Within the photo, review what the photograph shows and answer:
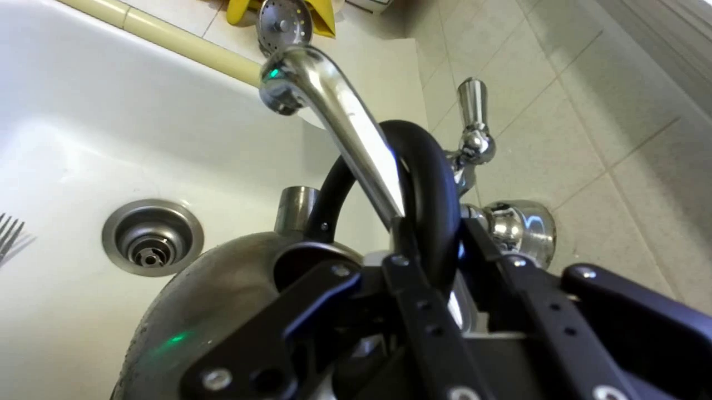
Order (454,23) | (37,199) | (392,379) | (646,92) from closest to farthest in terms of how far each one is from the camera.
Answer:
(392,379) → (646,92) → (37,199) → (454,23)

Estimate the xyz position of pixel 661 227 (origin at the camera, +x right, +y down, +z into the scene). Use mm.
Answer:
(158, 14, 214)

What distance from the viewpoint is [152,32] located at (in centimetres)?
45.5

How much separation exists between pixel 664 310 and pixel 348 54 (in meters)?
0.565

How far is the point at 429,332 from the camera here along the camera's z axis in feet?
0.289

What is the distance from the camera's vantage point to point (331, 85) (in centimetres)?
17.8

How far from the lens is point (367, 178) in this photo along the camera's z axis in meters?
0.175

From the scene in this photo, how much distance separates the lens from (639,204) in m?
0.229

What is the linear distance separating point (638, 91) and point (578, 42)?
0.278 ft

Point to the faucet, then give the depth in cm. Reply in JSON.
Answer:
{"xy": [350, 120], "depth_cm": 17.6}

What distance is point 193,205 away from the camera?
54.5 cm

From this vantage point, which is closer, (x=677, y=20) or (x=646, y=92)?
(x=677, y=20)

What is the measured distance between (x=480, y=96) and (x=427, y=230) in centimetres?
14.2

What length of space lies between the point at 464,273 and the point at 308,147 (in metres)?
0.417

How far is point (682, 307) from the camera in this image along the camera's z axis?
0.104 metres

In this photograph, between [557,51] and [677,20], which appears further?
[557,51]

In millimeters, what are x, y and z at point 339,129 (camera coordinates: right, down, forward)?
(-9, -31, 177)

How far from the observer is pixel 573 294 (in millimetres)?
116
